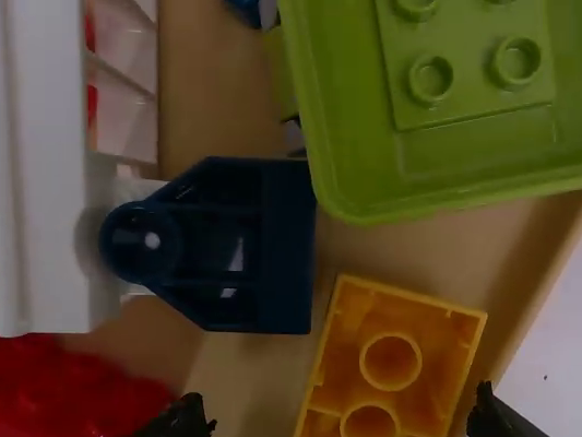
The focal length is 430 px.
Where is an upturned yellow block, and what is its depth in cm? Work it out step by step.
Location: (370, 427)
Opposite edges: (307, 396), (445, 435)
Span in the image = √((445 - 307)² + (435 - 396)²) = 143 px
Real span ≈ 3.1 cm
Depth = focal length × real span / span in the image = 430 × 3.1 / 143 = 9.3 cm
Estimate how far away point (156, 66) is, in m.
0.102
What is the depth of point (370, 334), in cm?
9.6
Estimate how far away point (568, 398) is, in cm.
11.4
